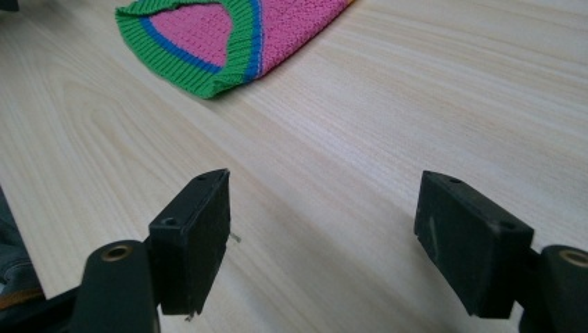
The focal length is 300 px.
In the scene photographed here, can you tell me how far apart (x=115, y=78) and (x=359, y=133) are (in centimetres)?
17.7

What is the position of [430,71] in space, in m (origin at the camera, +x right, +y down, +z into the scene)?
(0.066, -0.045, 0.144)

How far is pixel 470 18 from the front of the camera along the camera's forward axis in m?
0.15

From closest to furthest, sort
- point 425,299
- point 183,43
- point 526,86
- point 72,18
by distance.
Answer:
point 425,299, point 526,86, point 183,43, point 72,18

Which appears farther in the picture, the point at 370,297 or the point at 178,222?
the point at 370,297

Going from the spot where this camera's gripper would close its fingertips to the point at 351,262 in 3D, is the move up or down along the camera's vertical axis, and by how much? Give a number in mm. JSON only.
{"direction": "down", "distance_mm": 30}

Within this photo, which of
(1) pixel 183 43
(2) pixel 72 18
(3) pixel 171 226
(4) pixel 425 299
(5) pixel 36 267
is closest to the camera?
(3) pixel 171 226

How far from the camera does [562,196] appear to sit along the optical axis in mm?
105

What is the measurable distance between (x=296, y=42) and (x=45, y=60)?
224mm

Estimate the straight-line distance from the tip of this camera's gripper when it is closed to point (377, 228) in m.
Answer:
0.03

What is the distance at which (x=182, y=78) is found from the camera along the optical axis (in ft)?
0.61

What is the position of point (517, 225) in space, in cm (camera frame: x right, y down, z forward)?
(4.6, 1.2, 6.1)

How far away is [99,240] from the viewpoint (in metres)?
0.15

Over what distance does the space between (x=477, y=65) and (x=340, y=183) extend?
85mm

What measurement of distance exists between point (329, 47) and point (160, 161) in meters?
0.11

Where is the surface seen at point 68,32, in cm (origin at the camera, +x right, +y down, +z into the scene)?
(-19.6, -11.7, 26.1)

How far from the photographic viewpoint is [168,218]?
0.222 ft

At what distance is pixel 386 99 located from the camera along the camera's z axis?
143 millimetres

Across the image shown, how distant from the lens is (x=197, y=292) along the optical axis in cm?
7.0

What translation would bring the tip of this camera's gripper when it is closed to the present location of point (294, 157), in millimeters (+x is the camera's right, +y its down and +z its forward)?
(-8, -11, 29)

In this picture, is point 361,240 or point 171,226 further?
point 361,240

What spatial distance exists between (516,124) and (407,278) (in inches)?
3.04

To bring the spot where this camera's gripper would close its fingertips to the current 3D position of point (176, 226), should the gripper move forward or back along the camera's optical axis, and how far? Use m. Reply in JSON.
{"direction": "back", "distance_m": 0.048}

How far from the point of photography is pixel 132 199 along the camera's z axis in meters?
0.16

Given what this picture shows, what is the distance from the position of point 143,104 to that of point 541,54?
212 millimetres

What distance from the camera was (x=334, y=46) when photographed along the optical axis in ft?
0.55
